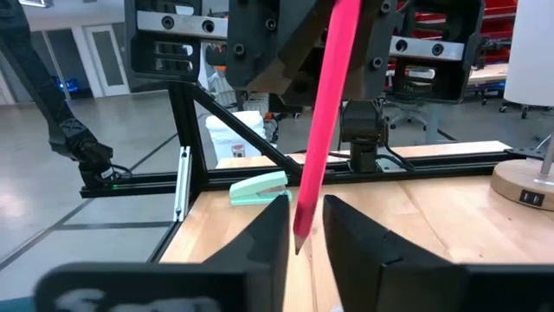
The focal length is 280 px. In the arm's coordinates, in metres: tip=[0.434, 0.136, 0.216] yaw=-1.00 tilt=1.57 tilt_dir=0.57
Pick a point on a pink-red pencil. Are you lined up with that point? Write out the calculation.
Pink-red pencil: at (344, 16)
Spot straight below the gripper: (305, 205)
Error right in the picture ≈ 0.014 m
Error up in the picture ≈ -0.013 m (measured parallel to the ground, though from here the point appears above the landing spot)
Picture right, in the arm's axes = (cos(yaw), sin(yaw)) = (cos(-1.00), sin(-1.00)) = (0.540, -0.841)
Picture up, in the arm's axes = (-sin(yaw), cos(yaw)) = (0.841, 0.540)
Move = error right × picture right + error up × picture up = 0.014 × (0.540, -0.841) + (-0.013) × (0.841, 0.540) = (-0.003, -0.019) m
New position = tip + move = (0.434, 0.136) + (-0.003, -0.019) = (0.431, 0.117) m
Distance to move = √((-0.003)² + (-0.019)²) = 0.019 m
Lined up (within 0.02 m)? 0.019 < 0.02, so yes
